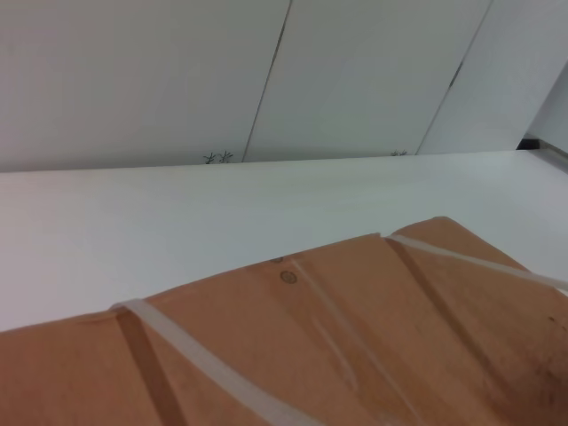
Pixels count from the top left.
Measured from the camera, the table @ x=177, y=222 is 0.609 m away.
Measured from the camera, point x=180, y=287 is 0.500 m away.
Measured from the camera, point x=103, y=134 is 0.649 m away.
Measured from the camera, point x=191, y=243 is 0.580 m away.
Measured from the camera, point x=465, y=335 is 0.549 m away.
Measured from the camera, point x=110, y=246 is 0.538 m away.
